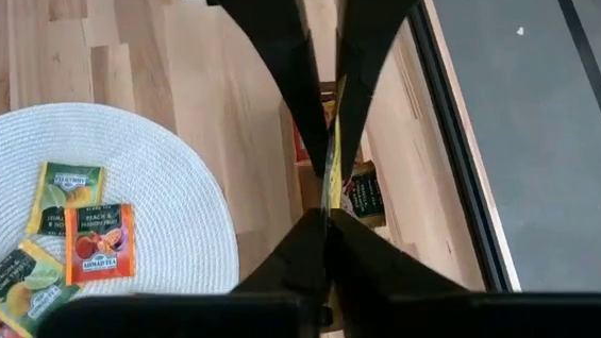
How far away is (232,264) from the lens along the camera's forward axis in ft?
1.22

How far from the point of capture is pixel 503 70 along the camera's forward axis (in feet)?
4.70

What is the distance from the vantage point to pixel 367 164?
341mm

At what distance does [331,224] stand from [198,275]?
31.1 cm

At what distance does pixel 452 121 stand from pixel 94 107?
42.4 cm

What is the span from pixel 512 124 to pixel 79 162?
150.7 cm

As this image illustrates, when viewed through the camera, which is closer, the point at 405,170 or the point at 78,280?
the point at 78,280

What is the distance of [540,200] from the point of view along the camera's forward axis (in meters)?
1.34

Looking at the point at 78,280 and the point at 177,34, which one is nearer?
the point at 78,280

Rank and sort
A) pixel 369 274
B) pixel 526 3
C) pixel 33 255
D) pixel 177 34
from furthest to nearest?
pixel 526 3
pixel 177 34
pixel 33 255
pixel 369 274

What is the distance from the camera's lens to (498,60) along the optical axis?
143.9 cm

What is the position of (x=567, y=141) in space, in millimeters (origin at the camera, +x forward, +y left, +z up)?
(1406, -1096, 111)

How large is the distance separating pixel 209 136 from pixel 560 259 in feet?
4.80

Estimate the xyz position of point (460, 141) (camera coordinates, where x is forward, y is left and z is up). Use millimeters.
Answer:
(421, -195, 33)

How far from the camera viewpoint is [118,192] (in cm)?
37.1

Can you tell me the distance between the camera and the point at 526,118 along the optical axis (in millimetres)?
1402

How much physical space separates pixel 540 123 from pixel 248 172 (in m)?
1.47

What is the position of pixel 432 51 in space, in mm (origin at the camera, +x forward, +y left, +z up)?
(444, -171, 153)

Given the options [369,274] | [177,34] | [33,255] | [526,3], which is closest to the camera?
[369,274]

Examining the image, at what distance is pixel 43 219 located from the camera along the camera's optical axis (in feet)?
1.16

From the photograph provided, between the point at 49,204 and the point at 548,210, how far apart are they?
157.3 cm

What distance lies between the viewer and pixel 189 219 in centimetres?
37.4

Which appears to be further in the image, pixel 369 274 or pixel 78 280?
pixel 78 280
